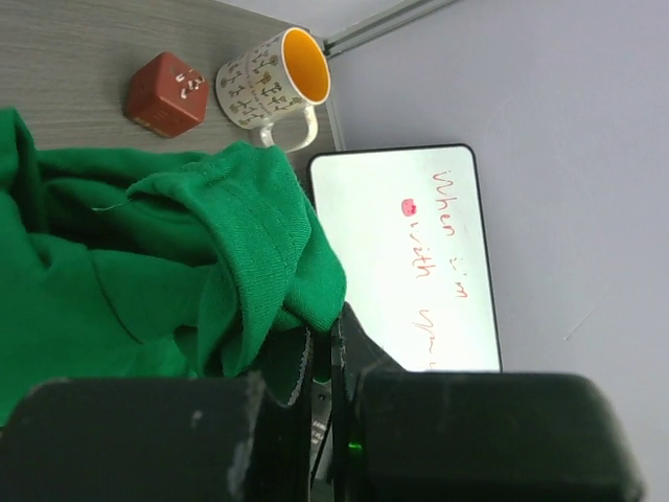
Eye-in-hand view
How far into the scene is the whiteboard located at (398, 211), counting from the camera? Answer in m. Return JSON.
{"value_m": 0.652}
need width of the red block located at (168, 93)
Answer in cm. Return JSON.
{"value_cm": 7.8}
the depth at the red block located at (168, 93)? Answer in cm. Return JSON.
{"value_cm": 38.9}
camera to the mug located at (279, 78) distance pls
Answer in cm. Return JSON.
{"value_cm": 45.4}
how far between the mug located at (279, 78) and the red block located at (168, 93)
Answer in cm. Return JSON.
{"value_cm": 12.4}
